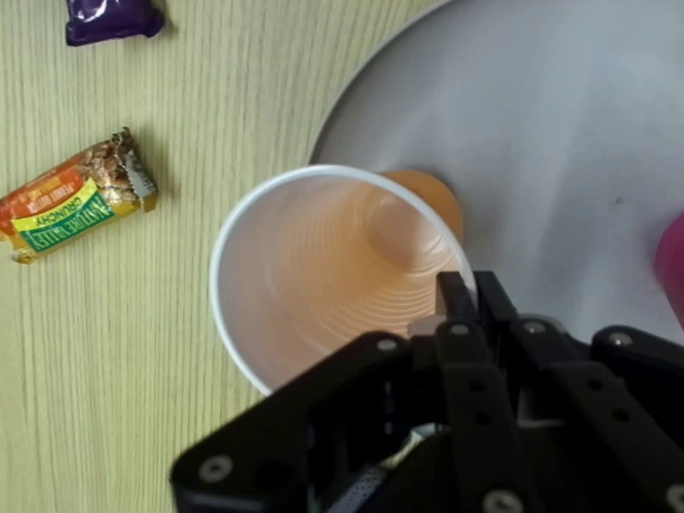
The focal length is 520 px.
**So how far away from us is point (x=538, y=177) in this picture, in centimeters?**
25.9 cm

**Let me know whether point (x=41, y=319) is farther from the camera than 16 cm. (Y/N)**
Y

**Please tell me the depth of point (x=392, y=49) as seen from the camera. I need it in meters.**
0.261 m

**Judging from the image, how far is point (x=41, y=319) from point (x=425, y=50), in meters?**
0.316 m

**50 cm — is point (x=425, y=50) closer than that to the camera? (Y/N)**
Y

